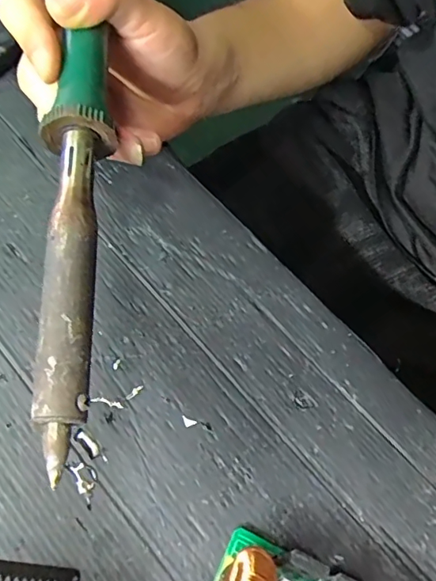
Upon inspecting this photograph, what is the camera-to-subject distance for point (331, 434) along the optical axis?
25.2 centimetres

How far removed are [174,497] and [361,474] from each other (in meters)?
0.09

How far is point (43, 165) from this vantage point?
0.30 meters

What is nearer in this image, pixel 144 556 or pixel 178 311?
pixel 144 556

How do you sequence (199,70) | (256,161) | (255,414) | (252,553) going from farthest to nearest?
(256,161) → (199,70) → (255,414) → (252,553)

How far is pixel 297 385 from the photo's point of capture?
25.9 centimetres

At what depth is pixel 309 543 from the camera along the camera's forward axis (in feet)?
0.76

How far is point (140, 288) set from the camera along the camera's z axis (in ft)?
0.89

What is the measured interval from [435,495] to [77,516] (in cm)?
16.8

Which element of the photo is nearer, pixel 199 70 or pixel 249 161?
pixel 199 70

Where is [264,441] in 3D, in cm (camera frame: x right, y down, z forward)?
(2.3, 7.4, 24.8)

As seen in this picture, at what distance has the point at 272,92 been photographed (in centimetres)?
35.8

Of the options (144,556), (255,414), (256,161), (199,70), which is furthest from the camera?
(256,161)

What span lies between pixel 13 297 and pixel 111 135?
107mm

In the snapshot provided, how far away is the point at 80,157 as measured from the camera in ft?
0.68

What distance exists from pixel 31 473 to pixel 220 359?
10.7cm

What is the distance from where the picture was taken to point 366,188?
388mm

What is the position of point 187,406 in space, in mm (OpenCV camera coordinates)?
(-16, 58, 249)

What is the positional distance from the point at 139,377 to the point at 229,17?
0.770 ft

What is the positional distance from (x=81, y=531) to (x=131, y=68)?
226mm

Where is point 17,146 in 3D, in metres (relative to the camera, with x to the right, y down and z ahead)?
(-0.123, -0.088, 0.299)

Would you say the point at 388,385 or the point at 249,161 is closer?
the point at 388,385

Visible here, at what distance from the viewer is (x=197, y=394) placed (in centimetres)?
25.2
